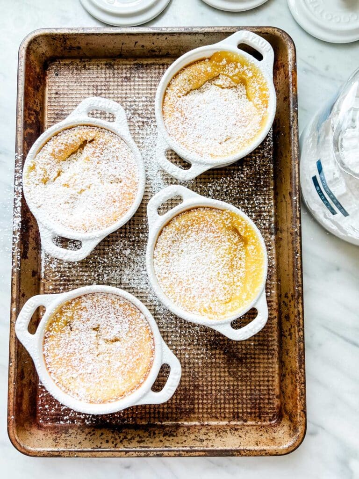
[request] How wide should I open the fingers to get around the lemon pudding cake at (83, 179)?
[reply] Just about 9.0 cm.
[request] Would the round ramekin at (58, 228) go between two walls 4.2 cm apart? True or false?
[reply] False
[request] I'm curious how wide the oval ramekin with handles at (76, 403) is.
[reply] I'd estimate 10.0 cm.
